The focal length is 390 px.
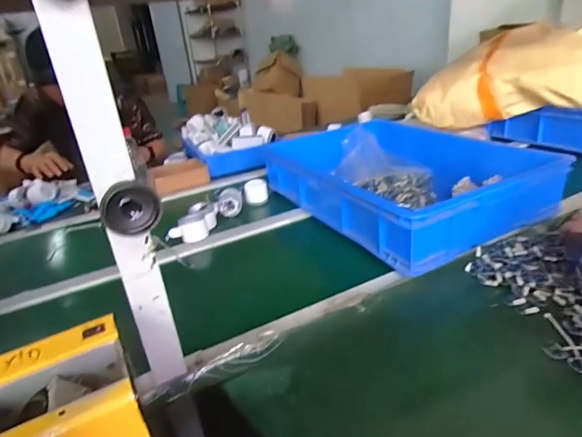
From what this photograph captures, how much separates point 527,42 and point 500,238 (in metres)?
0.753

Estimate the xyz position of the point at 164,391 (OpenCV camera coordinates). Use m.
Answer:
(-0.158, 0.216, 0.483)

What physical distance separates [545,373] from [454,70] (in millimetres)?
967

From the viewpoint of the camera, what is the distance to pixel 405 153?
3.217 feet

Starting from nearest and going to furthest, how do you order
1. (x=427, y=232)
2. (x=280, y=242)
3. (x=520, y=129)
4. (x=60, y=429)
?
(x=60, y=429), (x=427, y=232), (x=280, y=242), (x=520, y=129)

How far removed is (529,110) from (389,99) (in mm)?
1293

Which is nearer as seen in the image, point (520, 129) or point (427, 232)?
point (427, 232)

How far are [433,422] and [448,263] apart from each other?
0.905 ft

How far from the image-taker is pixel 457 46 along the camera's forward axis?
213.5cm

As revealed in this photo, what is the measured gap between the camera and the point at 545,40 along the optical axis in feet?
3.624

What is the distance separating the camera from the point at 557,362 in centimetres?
48.0

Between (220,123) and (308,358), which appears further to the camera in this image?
(220,123)

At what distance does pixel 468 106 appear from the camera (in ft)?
3.804

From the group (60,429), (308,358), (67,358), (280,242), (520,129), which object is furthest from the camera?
(520,129)

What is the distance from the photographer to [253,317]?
2.661ft

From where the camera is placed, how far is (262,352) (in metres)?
0.526

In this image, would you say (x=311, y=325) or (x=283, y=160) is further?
(x=283, y=160)

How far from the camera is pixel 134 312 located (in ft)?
1.432

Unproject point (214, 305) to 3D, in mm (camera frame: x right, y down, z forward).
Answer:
(-144, 164, 730)

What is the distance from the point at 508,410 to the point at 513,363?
61 millimetres

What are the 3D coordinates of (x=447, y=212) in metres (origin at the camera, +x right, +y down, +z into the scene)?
(0.251, -0.010, 0.620)

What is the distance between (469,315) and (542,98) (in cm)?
80.9

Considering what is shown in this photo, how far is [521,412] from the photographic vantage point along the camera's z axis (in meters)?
0.464
